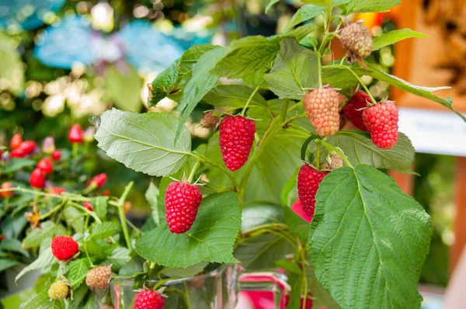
the unripe pink raspberry at (323, 110) len:
2.3 cm
est. length of the red raspberry at (236, 140):
2.9 cm
the unripe pink raspberry at (323, 110) real width:
1.5 cm
